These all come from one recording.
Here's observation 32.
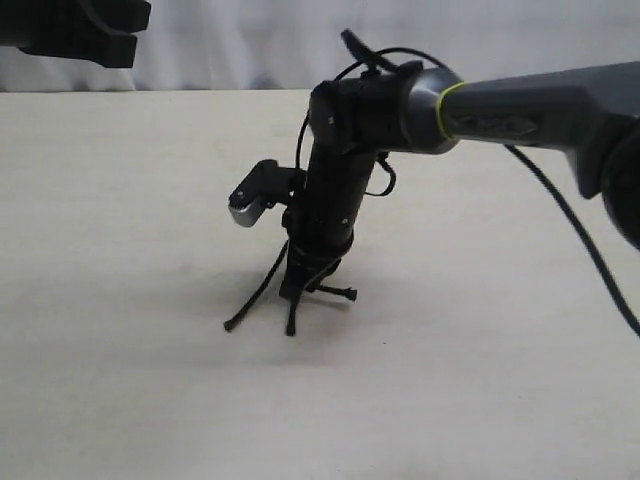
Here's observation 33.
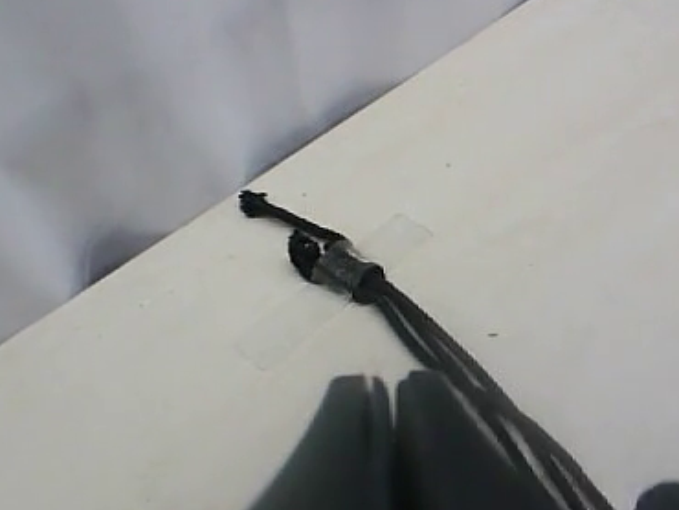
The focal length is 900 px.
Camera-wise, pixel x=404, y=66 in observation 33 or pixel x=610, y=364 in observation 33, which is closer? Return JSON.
{"answer": "pixel x=610, y=364 in observation 33"}
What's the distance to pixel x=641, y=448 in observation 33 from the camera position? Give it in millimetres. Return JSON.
{"answer_mm": 443}
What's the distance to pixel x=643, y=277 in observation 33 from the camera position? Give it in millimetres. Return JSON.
{"answer_mm": 517}
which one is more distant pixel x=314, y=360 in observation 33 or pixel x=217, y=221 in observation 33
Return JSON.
{"answer": "pixel x=217, y=221 in observation 33"}
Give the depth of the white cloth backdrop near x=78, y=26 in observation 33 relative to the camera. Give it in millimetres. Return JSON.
{"answer_mm": 482}
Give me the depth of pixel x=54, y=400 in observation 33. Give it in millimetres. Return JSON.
{"answer_mm": 515}
